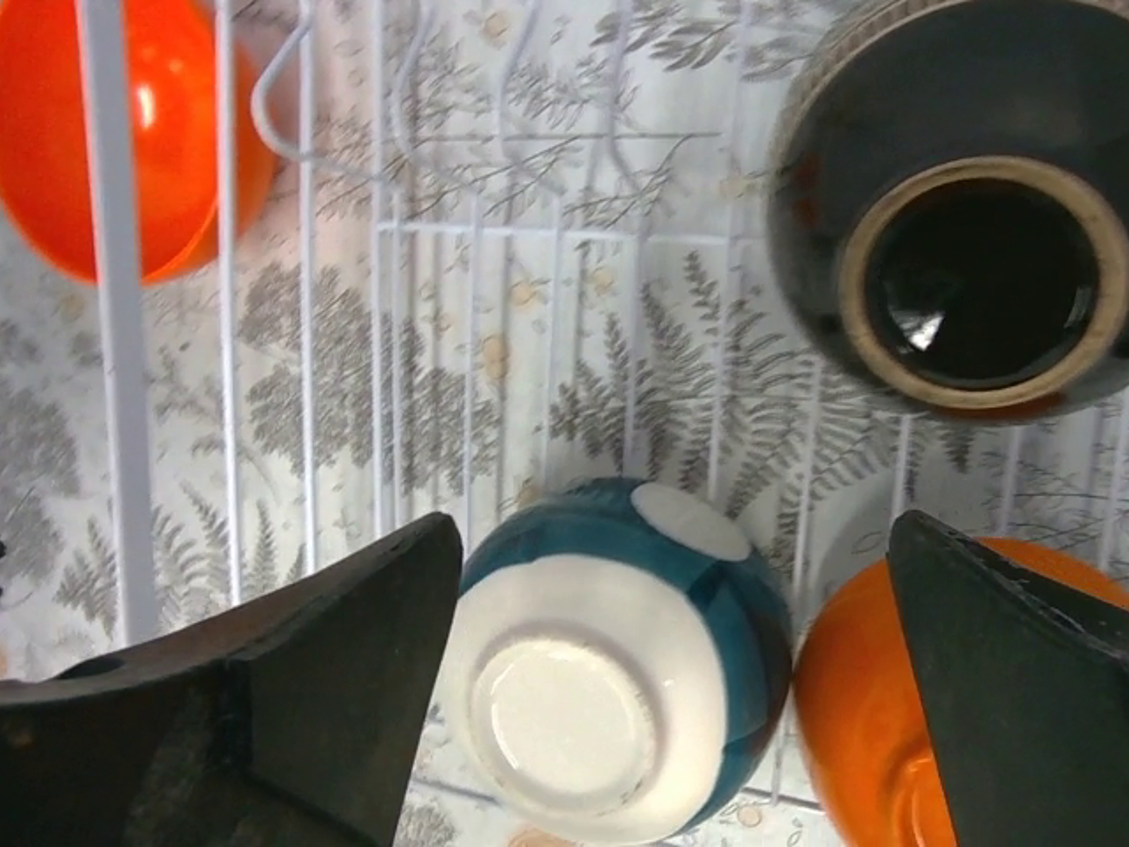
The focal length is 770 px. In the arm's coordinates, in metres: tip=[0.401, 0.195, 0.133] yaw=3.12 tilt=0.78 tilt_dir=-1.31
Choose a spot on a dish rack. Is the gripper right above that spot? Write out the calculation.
Dish rack: at (501, 247)
Going straight down, the gripper lands at: (774, 438)
Gap right in the picture ≈ -0.104 m
Gap up in the picture ≈ 0.070 m
Picture right, in the arm's axes = (cos(yaw), sin(yaw)) = (cos(3.12), sin(3.12)) = (-1.000, 0.022)
Picture up, in the arm's axes = (-sin(yaw), cos(yaw)) = (-0.022, -1.000)
Move = gap right × picture right + gap up × picture up = -0.104 × (-1.000, 0.022) + 0.070 × (-0.022, -1.000) = (0.102, -0.072) m
Target = tip + move = (0.401, 0.195) + (0.102, -0.072) = (0.503, 0.123) m
Distance to move = √(0.102² + (-0.072)²) = 0.125 m
Lined up (within 0.02 m)? 0.125 ≥ 0.02, so no
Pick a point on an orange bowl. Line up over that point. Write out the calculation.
Orange bowl: at (29, 87)
Going straight down, the gripper lands at: (774, 438)
Gap right in the picture ≈ -0.267 m
Gap up in the picture ≈ 0.128 m
Picture right, in the arm's axes = (cos(yaw), sin(yaw)) = (cos(3.12), sin(3.12)) = (-1.000, 0.022)
Picture up, in the arm's axes = (-sin(yaw), cos(yaw)) = (-0.022, -1.000)
Move = gap right × picture right + gap up × picture up = -0.267 × (-1.000, 0.022) + 0.128 × (-0.022, -1.000) = (0.264, -0.134) m
Target = tip + move = (0.401, 0.195) + (0.264, -0.134) = (0.665, 0.061) m
Distance to move = √(0.264² + (-0.134)²) = 0.296 m
Lined up already (within 0.02 m)? 0.296 ≥ 0.02, so no
